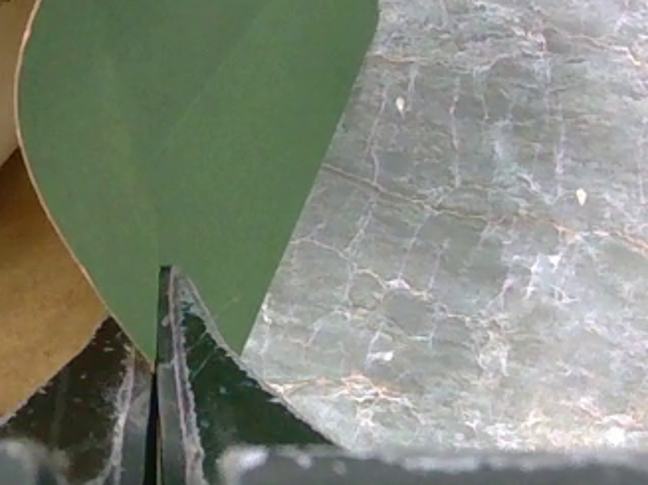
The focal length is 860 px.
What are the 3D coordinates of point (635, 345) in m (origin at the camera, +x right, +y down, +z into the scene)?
(0.103, 0.034, 0.317)

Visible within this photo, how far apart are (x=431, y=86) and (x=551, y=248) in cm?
7.5

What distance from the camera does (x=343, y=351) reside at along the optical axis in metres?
0.331

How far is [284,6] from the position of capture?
223mm

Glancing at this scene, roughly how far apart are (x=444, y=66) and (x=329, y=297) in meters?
0.100

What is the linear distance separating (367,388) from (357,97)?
0.368 feet

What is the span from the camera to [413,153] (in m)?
0.337

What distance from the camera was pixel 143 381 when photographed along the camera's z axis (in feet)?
0.318

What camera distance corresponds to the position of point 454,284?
0.328 metres

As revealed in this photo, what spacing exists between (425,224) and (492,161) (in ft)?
0.111

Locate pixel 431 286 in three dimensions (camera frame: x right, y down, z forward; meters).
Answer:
(0.038, 0.016, 0.329)

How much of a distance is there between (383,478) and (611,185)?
0.307 metres

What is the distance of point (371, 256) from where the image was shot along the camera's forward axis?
334 mm

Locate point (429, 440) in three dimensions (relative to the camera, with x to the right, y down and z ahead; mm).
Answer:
(36, 71, 322)

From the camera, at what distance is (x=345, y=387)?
329mm

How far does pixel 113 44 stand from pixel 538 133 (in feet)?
0.745

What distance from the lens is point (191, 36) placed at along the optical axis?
0.165 m

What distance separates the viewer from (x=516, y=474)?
0.036 m
